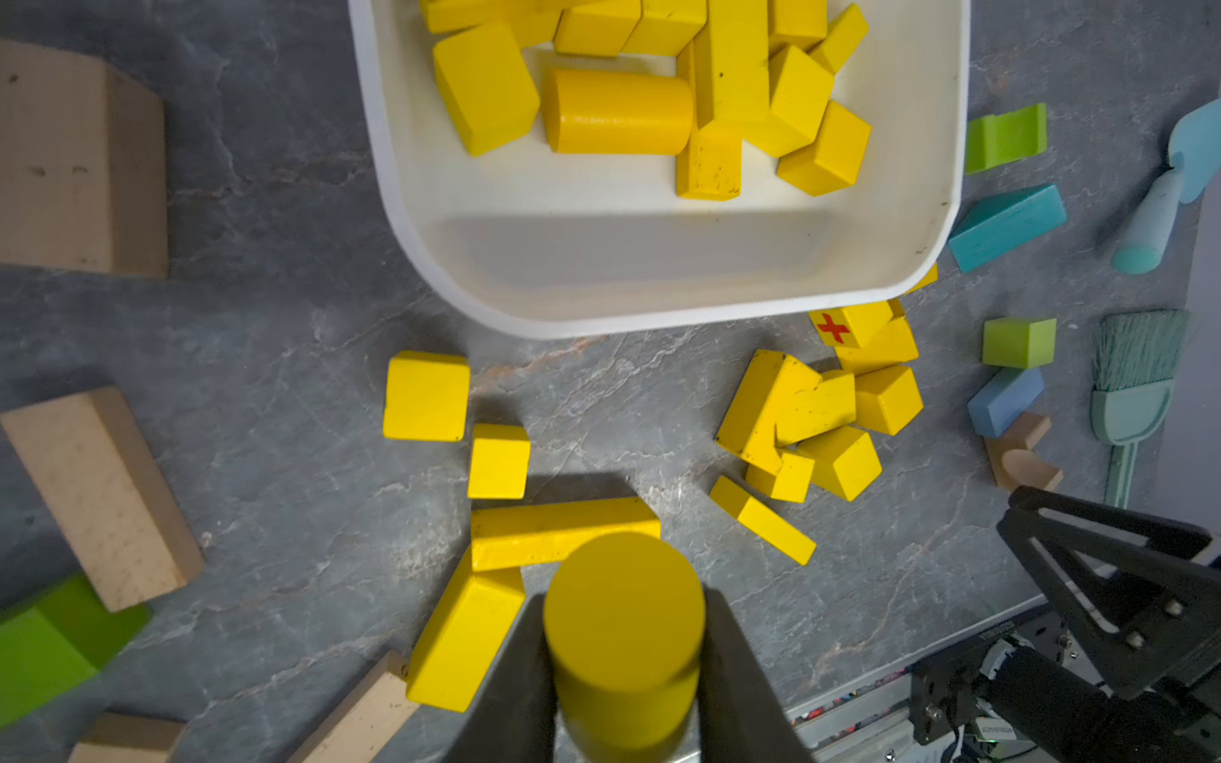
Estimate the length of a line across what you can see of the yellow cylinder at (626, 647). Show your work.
Physical span: about 2.5 cm
Edges: (548, 647), (701, 647)
Span in the image = 701 - 548 = 153 px
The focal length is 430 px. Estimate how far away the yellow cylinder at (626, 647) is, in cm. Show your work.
Distance from the camera = focal length * physical span / span in the image = 430 * 2.5 / 153 = 7.0 cm
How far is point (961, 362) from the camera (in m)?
0.317
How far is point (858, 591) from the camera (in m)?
0.312
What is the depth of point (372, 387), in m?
0.190
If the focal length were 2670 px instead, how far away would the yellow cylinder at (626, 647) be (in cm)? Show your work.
Distance from the camera = focal length * physical span / span in the image = 2670 * 2.5 / 153 = 43.6 cm
